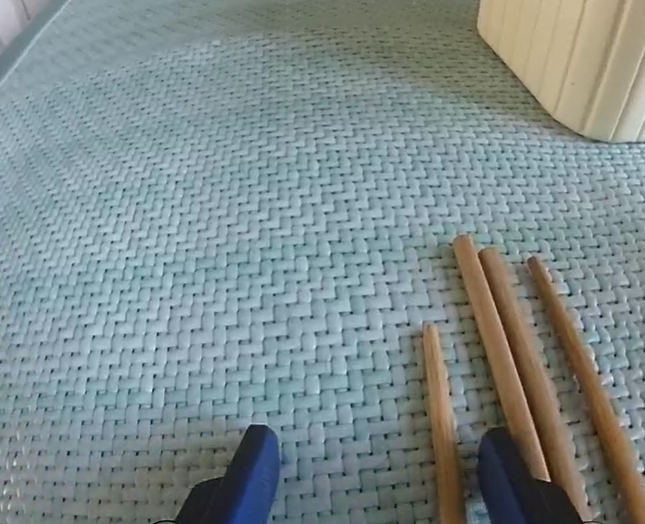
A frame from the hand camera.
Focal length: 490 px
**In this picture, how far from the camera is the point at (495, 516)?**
92 mm

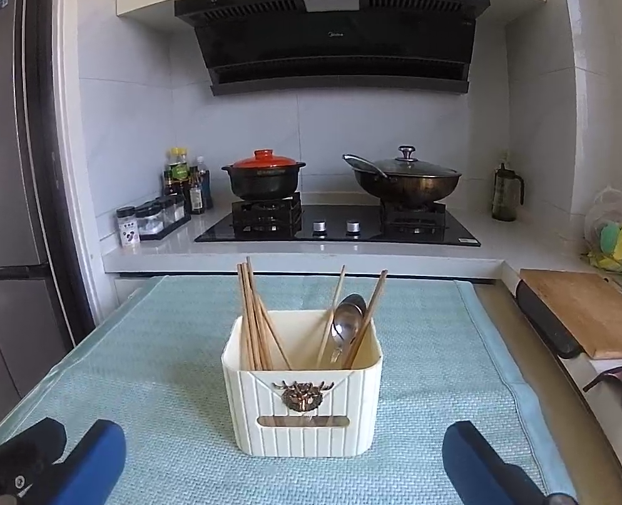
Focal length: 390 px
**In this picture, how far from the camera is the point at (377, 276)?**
884 mm

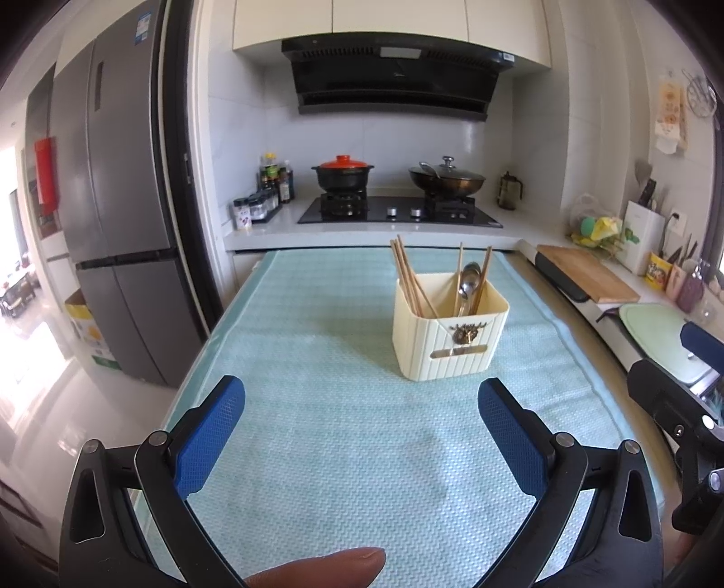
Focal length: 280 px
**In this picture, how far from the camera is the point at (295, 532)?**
227 mm

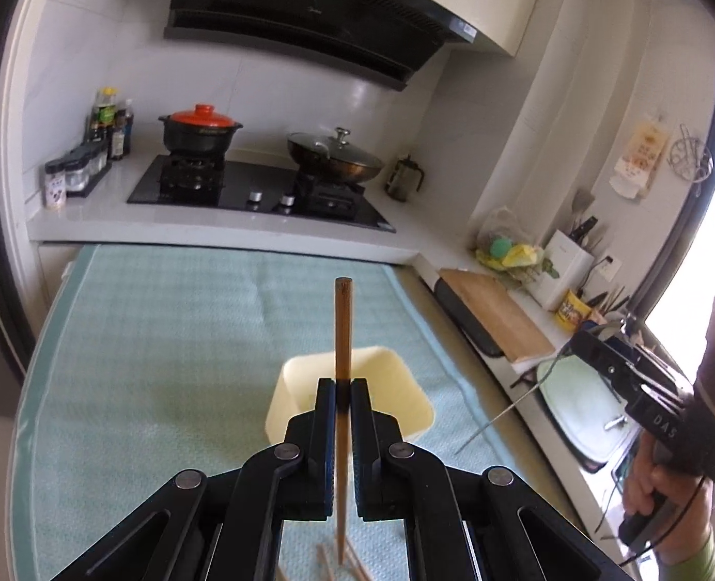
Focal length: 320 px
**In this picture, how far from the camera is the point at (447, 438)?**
479 mm

